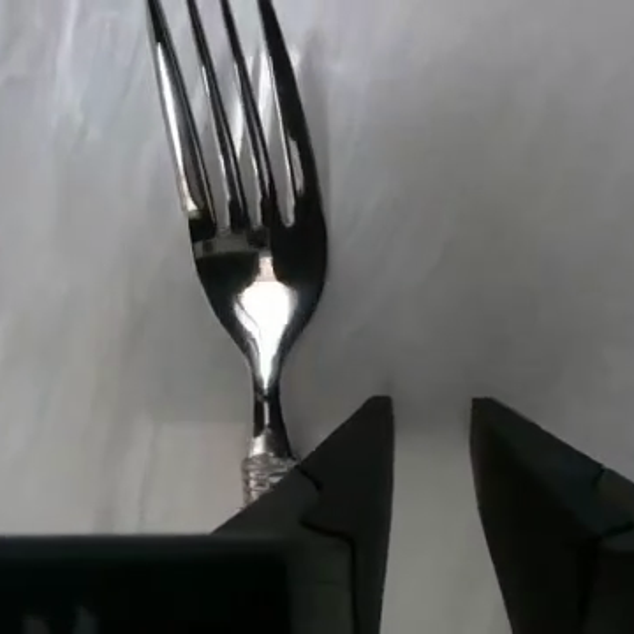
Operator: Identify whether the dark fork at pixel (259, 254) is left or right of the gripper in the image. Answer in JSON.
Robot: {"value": "left"}
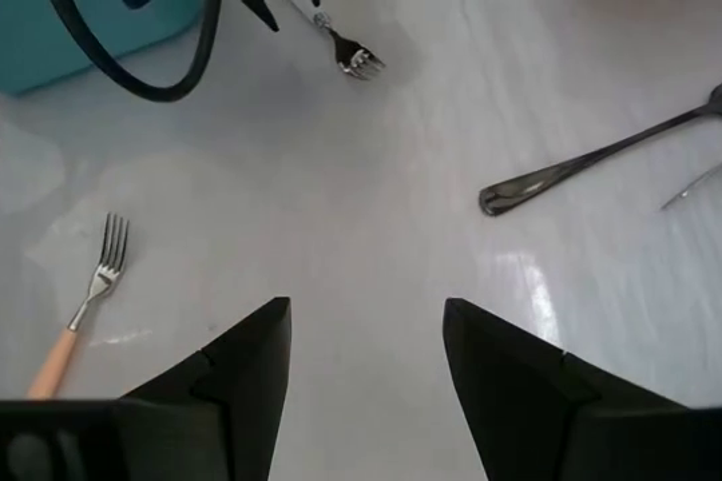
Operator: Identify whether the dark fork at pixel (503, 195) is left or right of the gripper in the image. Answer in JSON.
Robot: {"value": "right"}
